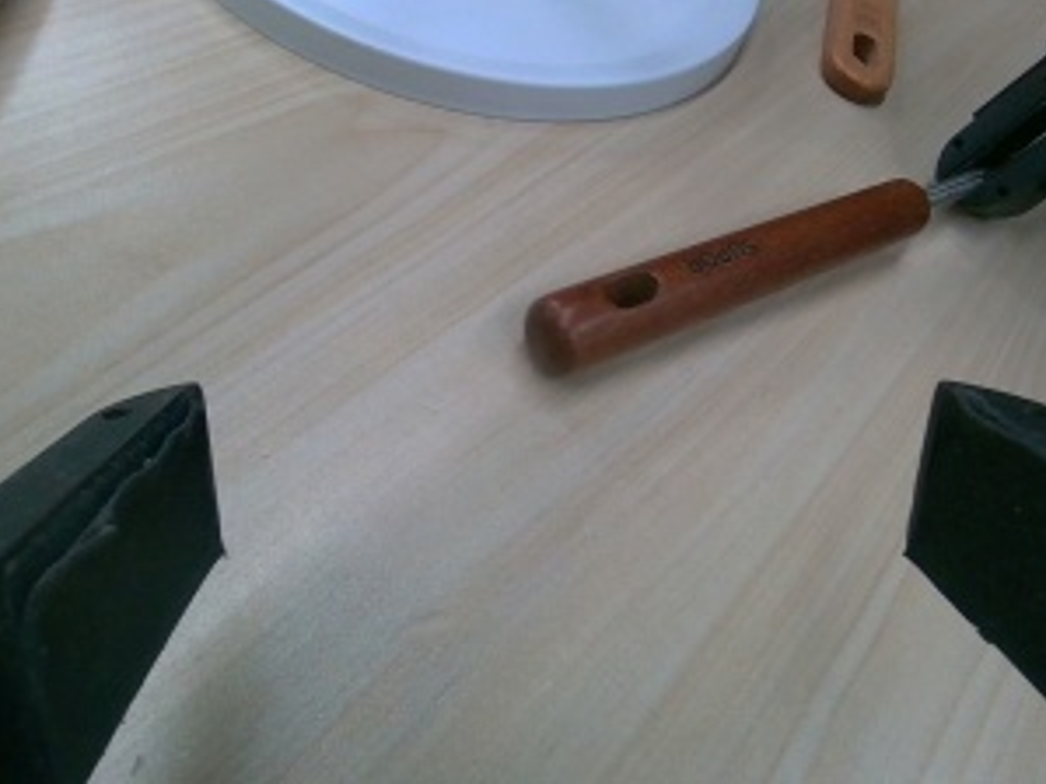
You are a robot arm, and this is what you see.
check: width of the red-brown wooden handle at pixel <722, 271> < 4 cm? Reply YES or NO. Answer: YES
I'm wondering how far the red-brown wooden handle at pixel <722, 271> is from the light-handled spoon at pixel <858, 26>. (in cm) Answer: 16.0 cm
